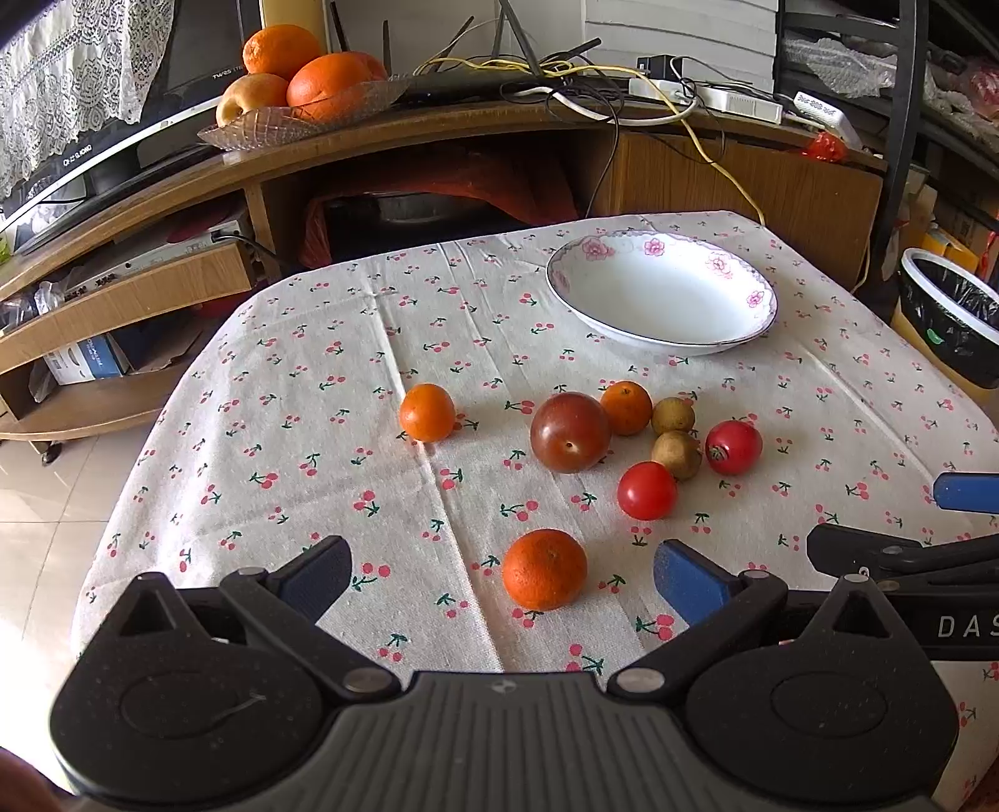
Looking at the small orange at [546, 562], how wide is it? Round it.
The real width of the small orange at [546, 562] is roughly 0.04 m.
Determine whether the white power strip at [730, 102] or the small orange at [546, 562] is closer to the camera.
Of the white power strip at [730, 102] and the small orange at [546, 562], nearest the camera position is the small orange.
Estimate depth: the flowered white plate at [678, 294]. Round it.
The z-distance from the camera to the flowered white plate at [678, 294] is 0.36 m.
